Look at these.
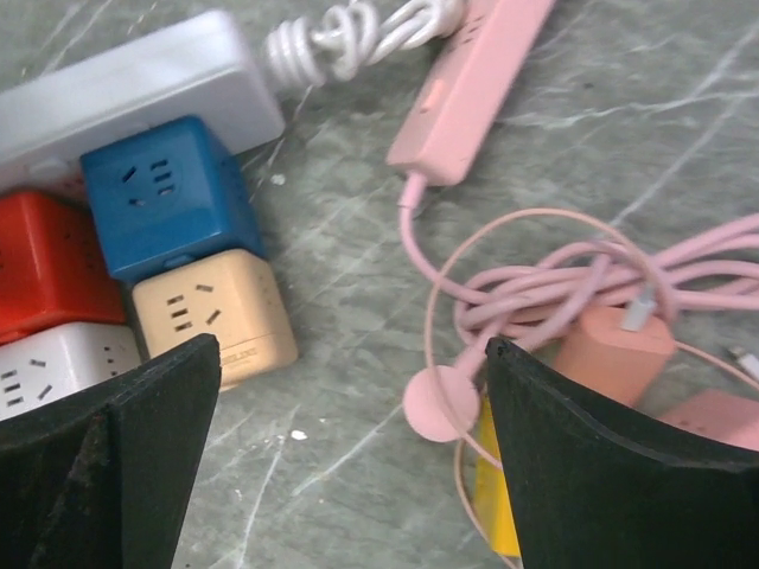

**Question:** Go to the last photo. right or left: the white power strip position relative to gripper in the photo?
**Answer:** left

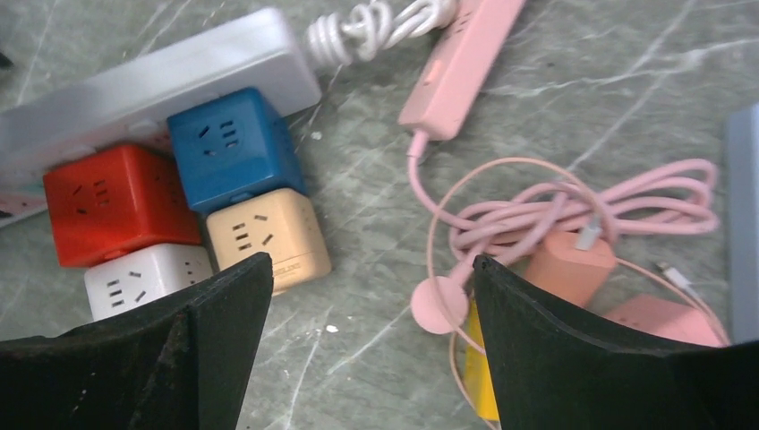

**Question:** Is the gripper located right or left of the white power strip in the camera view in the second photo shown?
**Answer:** right

